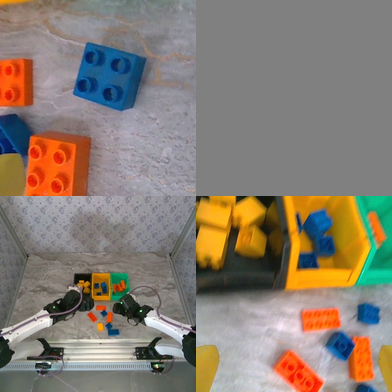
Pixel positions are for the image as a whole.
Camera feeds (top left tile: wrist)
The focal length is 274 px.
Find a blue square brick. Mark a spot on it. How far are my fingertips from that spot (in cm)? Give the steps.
Where the fingertips would meet: pixel (130, 165), depth ≈ 9.3 cm
Blue square brick: pixel (111, 75), depth ≈ 15.0 cm
Ahead = object depth - fingertip depth = 15.0 - 9.3 = 5.7 cm
Right of the fingertips ≈ -1.0 cm
Down from the fingertips ≈ -2.8 cm
Straight-line distance = √(ahead² + right² + down²) = √(5.7² + (-1.0)² + (-2.8)²) = 6.4 cm
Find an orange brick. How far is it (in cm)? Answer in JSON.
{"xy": [53, 185], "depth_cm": 15.3}
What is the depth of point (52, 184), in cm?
15.3
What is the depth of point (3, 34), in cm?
19.9
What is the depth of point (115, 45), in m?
0.17
